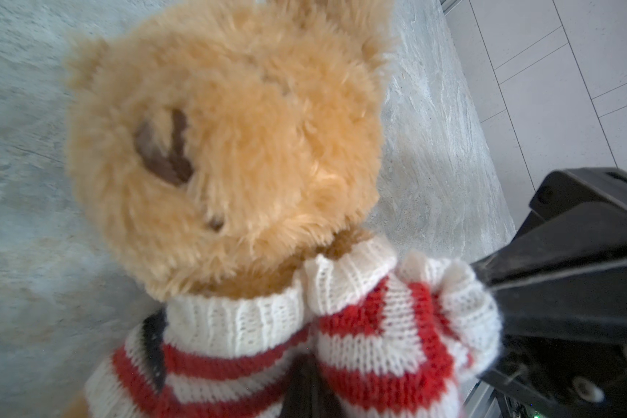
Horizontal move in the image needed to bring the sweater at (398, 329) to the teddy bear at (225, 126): left.
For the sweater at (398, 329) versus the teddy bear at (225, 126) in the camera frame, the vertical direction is down.
